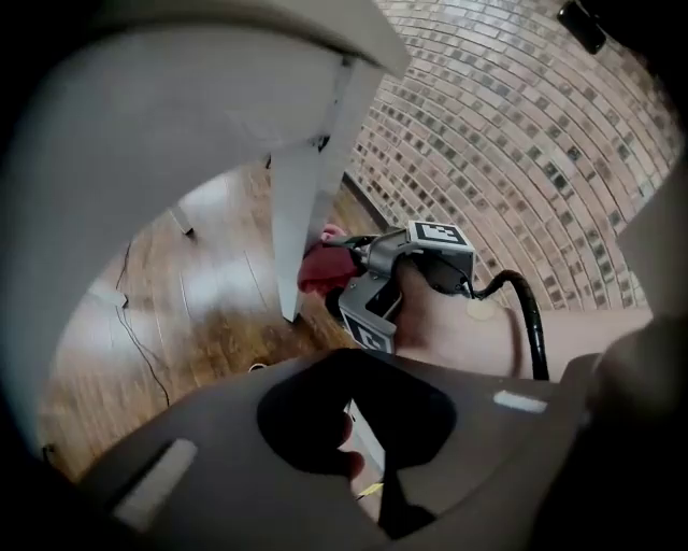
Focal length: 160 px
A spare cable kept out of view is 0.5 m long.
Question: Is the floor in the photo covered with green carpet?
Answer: No, it isn't.

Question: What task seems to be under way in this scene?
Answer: Wiping a table leg with a cloth

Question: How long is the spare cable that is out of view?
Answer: The spare cable is 0.5 m long.

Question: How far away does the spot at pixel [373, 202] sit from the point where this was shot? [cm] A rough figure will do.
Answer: 106

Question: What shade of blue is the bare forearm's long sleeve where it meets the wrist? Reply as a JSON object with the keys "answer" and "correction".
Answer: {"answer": null, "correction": "There is no blue sleeve at the wrist; the skin there is bare."}

